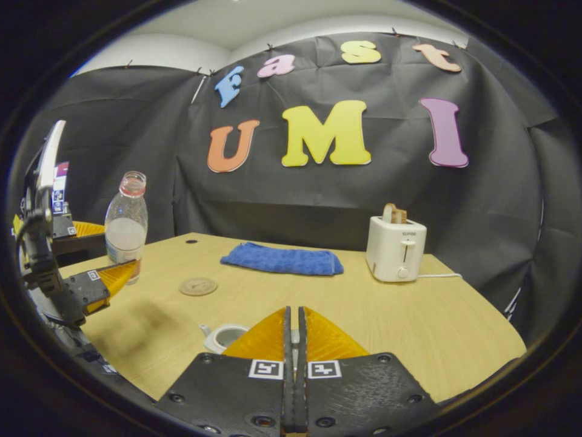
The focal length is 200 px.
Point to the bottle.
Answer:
[126,222]

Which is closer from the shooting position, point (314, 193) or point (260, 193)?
point (314, 193)

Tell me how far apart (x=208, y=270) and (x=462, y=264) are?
2.958ft

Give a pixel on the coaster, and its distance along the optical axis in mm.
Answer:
(197, 286), 405 mm

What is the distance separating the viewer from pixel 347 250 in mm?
752

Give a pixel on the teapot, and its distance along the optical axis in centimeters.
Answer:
[223, 336], 17.8 centimeters

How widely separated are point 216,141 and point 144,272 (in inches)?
37.99

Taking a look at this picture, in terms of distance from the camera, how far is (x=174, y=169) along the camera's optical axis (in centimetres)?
128.9

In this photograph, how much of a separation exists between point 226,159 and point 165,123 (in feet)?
2.537

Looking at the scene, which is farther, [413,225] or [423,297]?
[413,225]

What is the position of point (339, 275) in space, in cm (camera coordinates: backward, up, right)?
(-50.5, -17.2, 13.0)

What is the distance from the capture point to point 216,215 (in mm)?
1086

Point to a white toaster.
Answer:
[395,249]

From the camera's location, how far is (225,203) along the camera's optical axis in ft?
3.371

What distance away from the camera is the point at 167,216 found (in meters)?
1.286

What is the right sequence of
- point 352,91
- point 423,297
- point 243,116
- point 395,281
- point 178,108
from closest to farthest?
point 423,297
point 395,281
point 352,91
point 243,116
point 178,108

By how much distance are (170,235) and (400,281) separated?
1.471 meters

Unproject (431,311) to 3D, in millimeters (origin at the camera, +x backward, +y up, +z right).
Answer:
(-285, -202, 285)

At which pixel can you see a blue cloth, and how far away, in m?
(284, 259), 0.585 m

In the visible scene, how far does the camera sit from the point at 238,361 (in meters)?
0.063

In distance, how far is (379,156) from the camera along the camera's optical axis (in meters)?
0.652

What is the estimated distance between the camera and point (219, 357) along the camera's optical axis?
63mm
